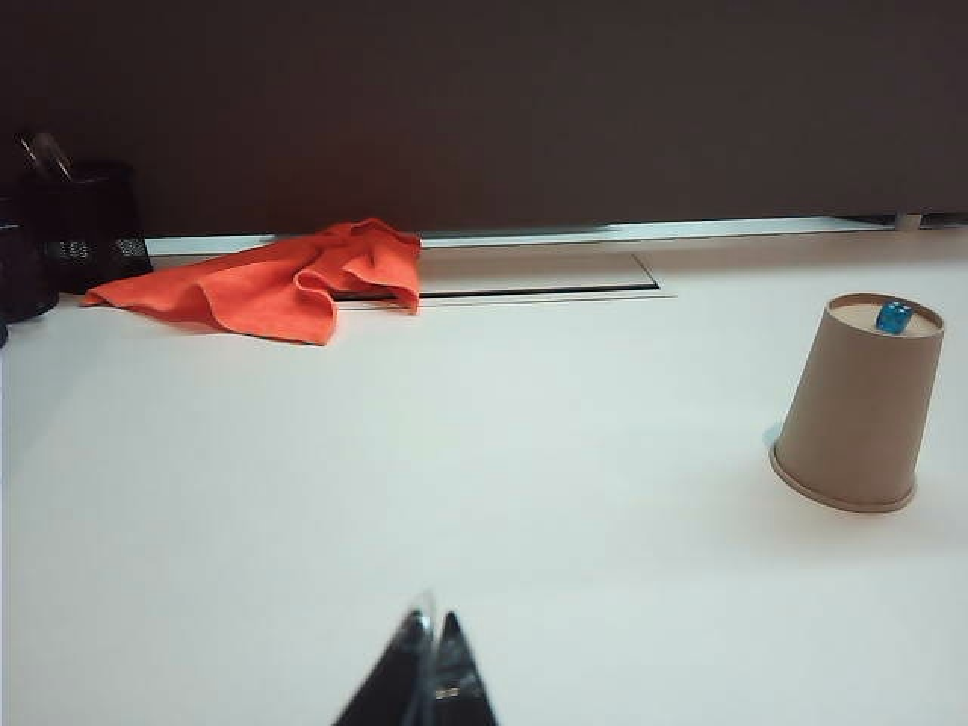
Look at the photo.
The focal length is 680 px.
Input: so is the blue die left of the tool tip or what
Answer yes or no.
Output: No.
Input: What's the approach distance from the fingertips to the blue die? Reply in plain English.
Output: About 23.3 centimeters, forward only.
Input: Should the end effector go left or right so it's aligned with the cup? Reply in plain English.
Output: right
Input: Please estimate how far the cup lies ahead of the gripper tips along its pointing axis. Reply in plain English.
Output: 21.8 centimeters ahead.
